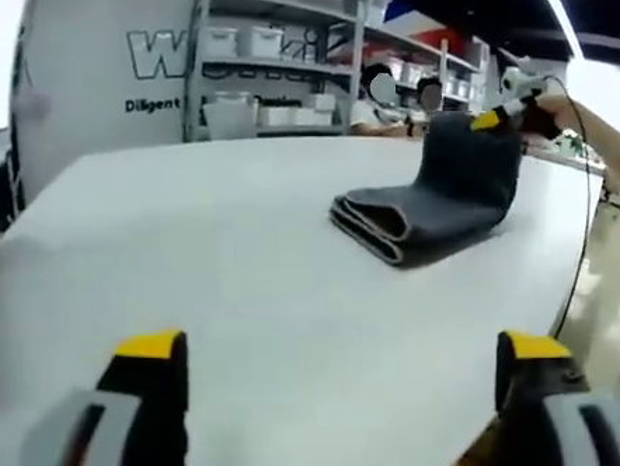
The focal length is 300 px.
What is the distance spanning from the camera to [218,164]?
0.71 m

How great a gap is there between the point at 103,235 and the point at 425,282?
1.296 ft

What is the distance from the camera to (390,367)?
0.18 metres

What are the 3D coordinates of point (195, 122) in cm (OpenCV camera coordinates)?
(-89.3, -79.8, 200.7)

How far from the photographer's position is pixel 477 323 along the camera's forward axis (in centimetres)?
20.7

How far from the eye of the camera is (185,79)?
2259mm

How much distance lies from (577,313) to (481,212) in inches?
70.34

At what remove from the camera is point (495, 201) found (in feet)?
1.26

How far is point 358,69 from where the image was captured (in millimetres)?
2446

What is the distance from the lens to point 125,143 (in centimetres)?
219.2

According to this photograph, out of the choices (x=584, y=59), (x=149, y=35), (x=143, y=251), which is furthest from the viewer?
(x=584, y=59)

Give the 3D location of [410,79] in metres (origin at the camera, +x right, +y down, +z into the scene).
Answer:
(1.148, -1.809, 2.989)

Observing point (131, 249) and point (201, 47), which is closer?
point (131, 249)

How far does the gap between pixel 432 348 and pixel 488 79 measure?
6095 mm

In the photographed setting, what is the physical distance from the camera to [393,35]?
8.564 feet

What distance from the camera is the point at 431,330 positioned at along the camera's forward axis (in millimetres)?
205

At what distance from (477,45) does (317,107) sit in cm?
372.2

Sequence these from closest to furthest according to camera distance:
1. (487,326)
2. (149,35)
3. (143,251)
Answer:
(487,326) → (143,251) → (149,35)

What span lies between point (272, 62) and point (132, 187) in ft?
6.33

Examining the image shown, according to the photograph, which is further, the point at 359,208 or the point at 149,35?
the point at 149,35

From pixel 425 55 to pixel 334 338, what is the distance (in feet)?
14.27

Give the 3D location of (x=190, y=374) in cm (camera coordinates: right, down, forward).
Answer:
(-8.0, 9.2, 16.4)
